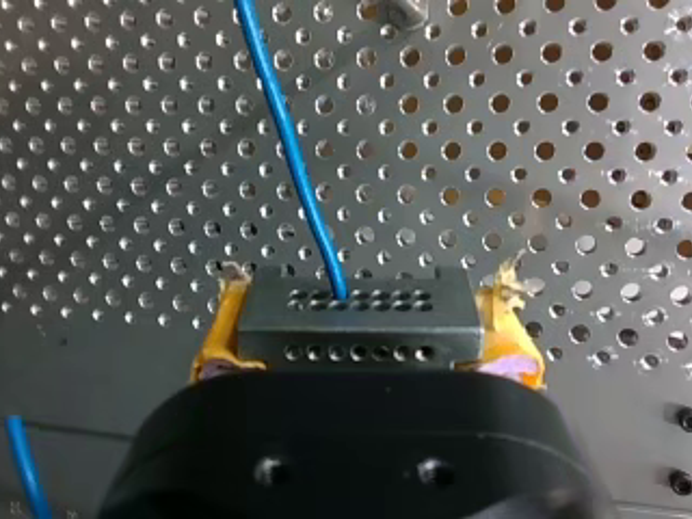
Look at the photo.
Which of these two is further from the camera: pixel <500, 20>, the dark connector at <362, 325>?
In terms of distance to the camera, between pixel <500, 20> and the dark connector at <362, 325> the larger belongs to pixel <500, 20>.

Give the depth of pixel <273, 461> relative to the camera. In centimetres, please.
Along the camera's viewing axis, pixel <273, 461> is 7.4 centimetres out.

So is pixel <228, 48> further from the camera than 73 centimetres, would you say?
No

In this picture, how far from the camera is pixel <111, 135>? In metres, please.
Looking through the camera, pixel <111, 135> is about 0.336 metres away.

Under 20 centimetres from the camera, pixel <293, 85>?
No

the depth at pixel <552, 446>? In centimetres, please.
Pixel <552, 446> is at a depth of 7.8 centimetres.

